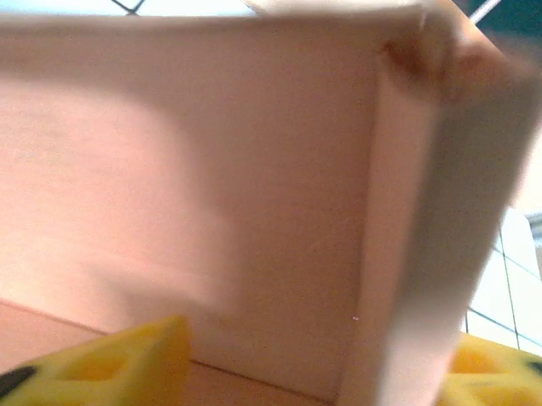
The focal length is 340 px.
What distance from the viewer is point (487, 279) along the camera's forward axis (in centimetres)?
39.6

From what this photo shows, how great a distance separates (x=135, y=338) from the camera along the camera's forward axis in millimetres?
75

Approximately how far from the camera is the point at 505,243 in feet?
1.497

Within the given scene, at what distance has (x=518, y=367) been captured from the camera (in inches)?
2.39

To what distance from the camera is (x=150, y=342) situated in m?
0.073

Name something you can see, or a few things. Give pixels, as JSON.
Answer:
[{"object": "side wall", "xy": [399, 323]}]

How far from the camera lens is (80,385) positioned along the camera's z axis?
58 mm

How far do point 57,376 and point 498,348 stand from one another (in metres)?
0.086

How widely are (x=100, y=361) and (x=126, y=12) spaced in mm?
263

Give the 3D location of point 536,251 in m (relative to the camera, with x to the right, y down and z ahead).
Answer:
(0.402, 0.074, 0.505)

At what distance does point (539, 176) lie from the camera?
0.477 metres

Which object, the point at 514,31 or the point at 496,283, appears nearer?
the point at 514,31

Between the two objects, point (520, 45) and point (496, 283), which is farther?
point (496, 283)

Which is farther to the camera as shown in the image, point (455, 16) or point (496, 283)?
point (496, 283)

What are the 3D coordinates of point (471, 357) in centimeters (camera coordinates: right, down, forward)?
(4.0, 3.1, 6.6)

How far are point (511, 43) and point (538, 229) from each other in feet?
1.106

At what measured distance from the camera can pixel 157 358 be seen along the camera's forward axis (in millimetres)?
67
